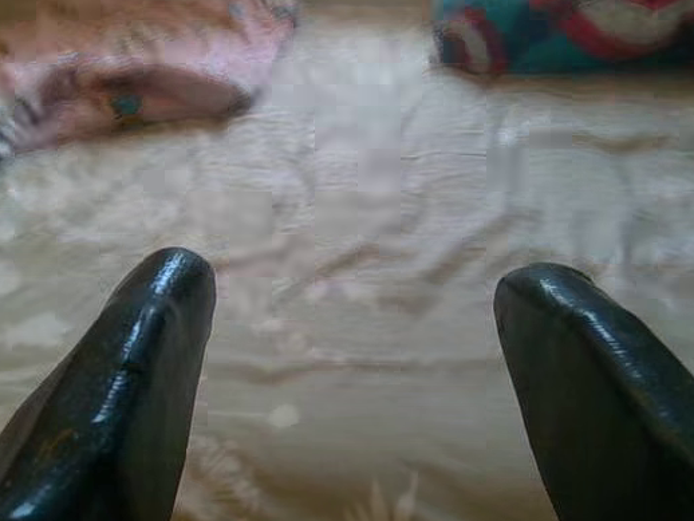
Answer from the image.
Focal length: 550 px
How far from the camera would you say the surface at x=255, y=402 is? 39.0 cm or so.
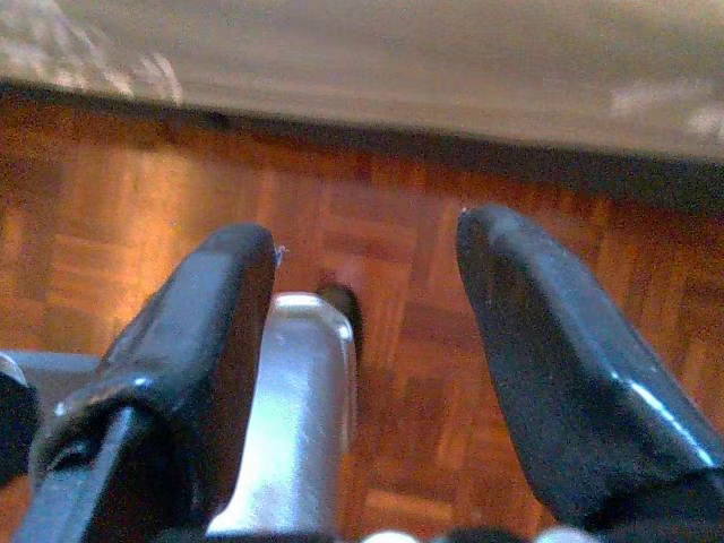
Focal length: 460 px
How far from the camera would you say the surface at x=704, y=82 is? 29.6 cm or so.
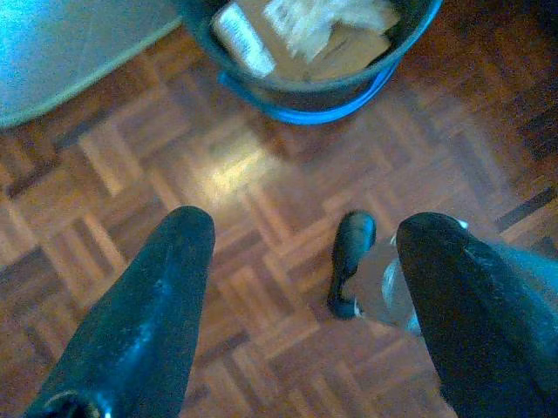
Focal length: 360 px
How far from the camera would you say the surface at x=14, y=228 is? 68.3 cm or so.
